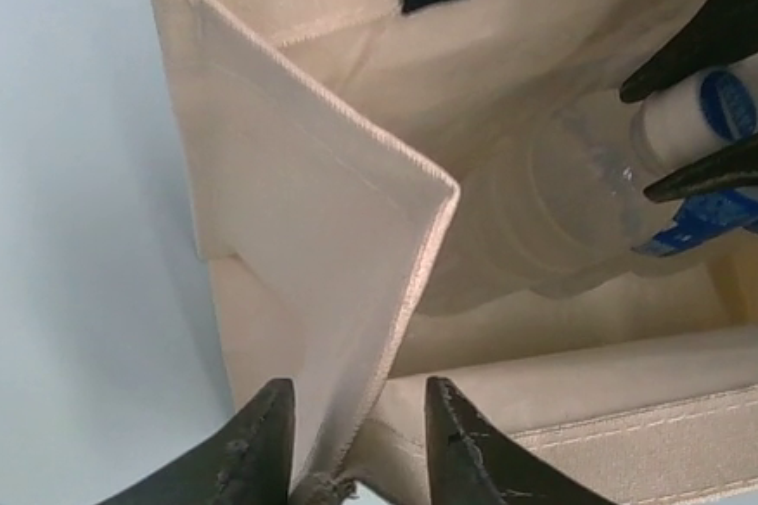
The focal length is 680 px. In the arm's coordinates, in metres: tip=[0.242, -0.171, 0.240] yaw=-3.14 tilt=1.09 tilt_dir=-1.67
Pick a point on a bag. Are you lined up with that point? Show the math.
Bag: pixel (334, 109)
Spot straight below the gripper: (357, 389)
Gap right in the image ≈ -0.008 m
Gap up in the image ≈ 0.056 m
Image right, in the arm's axes = (cos(yaw), sin(yaw)) = (cos(-3.14), sin(-3.14)) = (-1.000, -0.002)
Image up, in the arm's axes = (-sin(yaw), cos(yaw)) = (0.002, -1.000)
Move = gap right × image right + gap up × image up = -0.008 × (-1.000, -0.002) + 0.056 × (0.002, -1.000) = (0.008, -0.056) m
New position = tip + move = (0.242, -0.171) + (0.008, -0.056) = (0.250, -0.227) m
Length of the move = √(0.008² + (-0.056)²) = 0.057 m
Lined up (within 0.02 m)? 0.057 ≥ 0.02, so no
